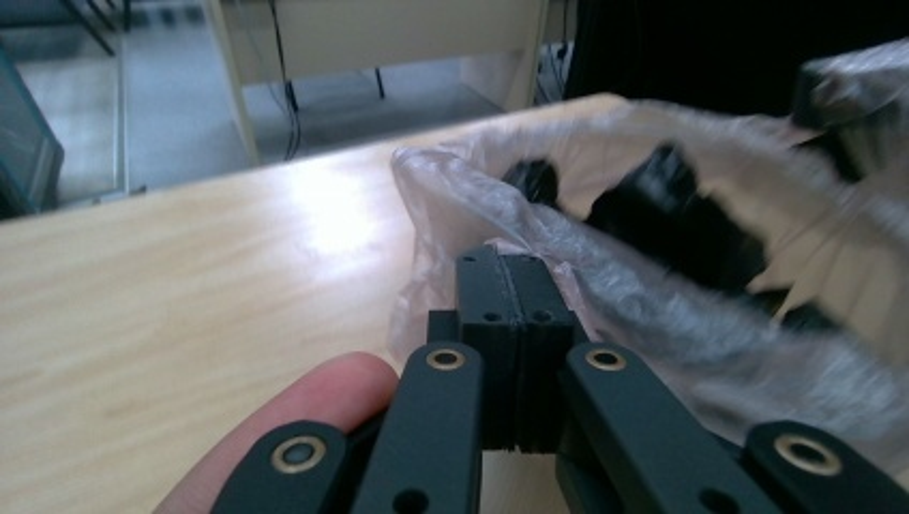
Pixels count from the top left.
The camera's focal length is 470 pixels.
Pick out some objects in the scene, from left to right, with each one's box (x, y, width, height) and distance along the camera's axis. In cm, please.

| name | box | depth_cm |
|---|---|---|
| wooden desk | [0, 96, 622, 418] | 31.6 |
| wooden desk | [204, 0, 373, 163] | 180.1 |
| black plastic part | [212, 422, 135, 92] | 6.2 |
| black plastic part | [352, 343, 130, 171] | 6.5 |
| black plastic part | [562, 343, 216, 171] | 6.4 |
| black plastic part | [744, 422, 165, 92] | 6.0 |

